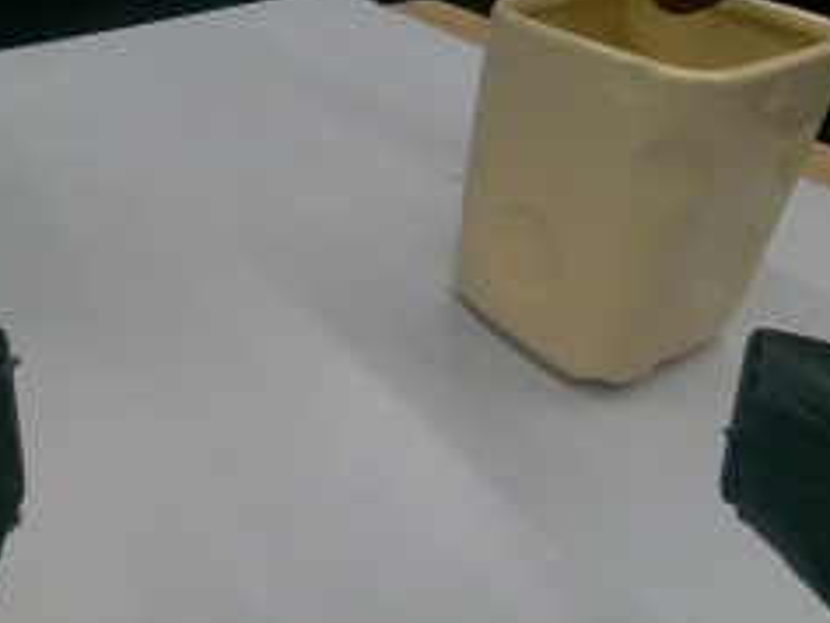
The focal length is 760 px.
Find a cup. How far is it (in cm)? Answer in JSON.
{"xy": [635, 187], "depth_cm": 20.3}
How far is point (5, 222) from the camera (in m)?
0.334
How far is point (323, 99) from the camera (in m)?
0.444
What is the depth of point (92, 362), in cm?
26.3
